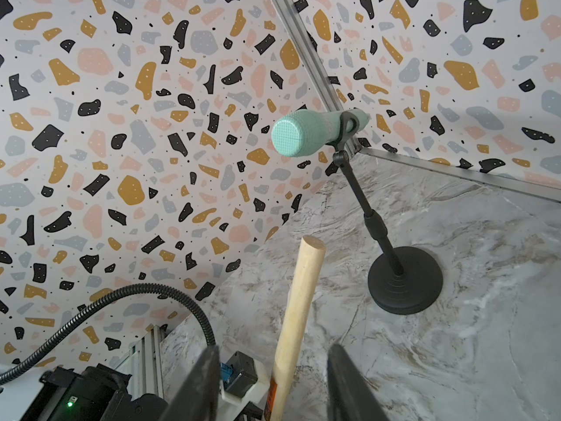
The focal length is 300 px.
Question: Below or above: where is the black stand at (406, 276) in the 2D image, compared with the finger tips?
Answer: above

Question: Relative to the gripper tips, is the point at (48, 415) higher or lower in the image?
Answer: lower

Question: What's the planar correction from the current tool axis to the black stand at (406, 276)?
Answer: 212 millimetres right, 236 millimetres down

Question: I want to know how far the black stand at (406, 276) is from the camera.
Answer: 474 millimetres

